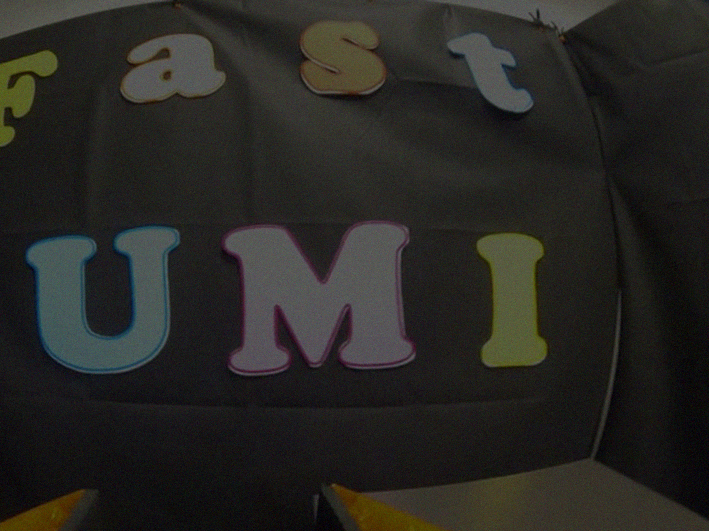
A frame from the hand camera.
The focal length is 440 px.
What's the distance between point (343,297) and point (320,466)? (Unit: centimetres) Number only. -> 30.8
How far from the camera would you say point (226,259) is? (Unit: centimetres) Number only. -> 67.7
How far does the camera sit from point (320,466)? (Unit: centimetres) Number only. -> 63.1
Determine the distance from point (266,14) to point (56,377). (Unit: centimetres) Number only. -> 92.0
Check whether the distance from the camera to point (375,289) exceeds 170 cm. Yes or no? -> No
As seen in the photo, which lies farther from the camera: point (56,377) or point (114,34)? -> point (114,34)
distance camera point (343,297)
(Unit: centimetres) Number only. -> 69.5
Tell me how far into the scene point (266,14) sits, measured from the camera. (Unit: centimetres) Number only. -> 79.3
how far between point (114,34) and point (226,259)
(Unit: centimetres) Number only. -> 65.3
